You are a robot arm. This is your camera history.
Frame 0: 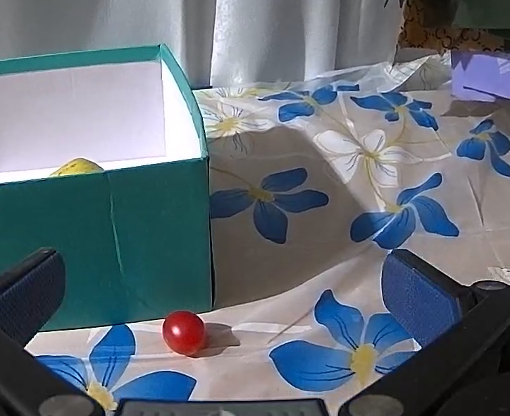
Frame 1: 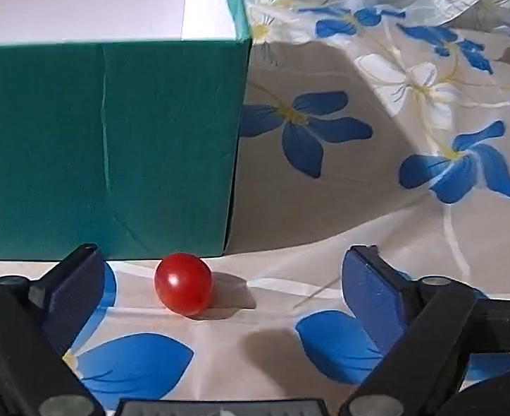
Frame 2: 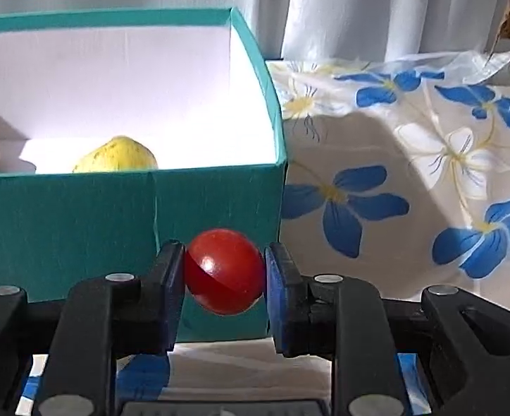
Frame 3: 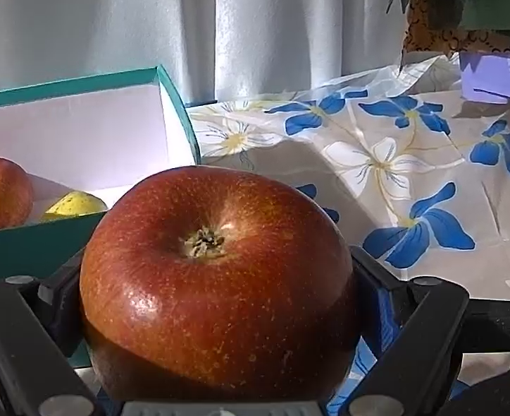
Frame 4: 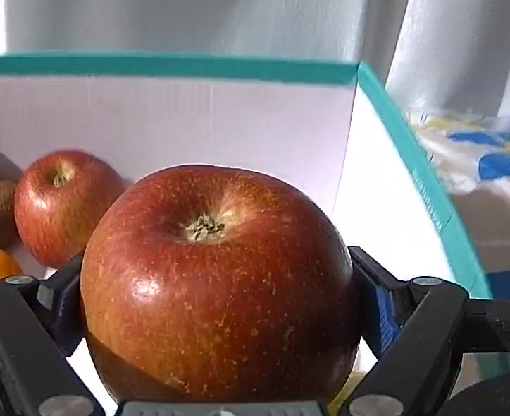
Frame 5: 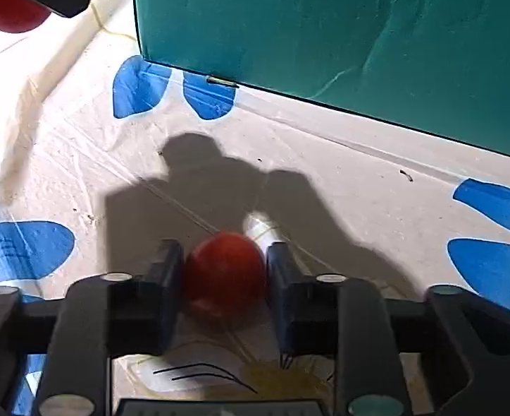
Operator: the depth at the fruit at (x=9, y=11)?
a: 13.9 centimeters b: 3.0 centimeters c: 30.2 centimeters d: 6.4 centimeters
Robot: a
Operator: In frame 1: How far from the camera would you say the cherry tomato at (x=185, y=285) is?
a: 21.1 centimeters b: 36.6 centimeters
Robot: a
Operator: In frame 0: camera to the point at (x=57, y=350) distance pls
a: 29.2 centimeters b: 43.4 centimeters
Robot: a
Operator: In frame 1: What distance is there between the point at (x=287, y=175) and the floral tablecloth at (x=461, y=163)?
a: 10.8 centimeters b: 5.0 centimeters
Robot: a
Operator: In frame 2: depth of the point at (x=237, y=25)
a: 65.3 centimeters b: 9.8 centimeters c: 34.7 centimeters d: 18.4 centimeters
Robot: c
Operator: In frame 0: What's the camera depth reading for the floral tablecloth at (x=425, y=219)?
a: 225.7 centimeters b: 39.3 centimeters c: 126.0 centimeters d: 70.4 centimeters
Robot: b
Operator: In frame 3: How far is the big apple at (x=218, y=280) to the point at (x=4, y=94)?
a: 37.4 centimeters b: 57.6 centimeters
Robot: a
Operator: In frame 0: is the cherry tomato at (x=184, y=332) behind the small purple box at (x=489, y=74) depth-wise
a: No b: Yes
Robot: a
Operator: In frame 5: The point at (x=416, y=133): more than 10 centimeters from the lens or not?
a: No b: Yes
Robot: b
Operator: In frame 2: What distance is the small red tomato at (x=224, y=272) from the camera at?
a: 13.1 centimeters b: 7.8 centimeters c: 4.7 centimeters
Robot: a
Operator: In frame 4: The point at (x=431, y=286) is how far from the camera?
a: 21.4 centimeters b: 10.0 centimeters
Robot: b
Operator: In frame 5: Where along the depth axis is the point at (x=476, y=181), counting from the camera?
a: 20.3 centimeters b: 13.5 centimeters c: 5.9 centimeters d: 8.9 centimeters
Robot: a
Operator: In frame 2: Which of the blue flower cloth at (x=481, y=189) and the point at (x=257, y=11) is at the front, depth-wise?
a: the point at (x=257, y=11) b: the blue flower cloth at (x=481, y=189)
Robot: b
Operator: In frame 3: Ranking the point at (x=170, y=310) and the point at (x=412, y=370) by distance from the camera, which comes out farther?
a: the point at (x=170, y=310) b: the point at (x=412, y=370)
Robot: a
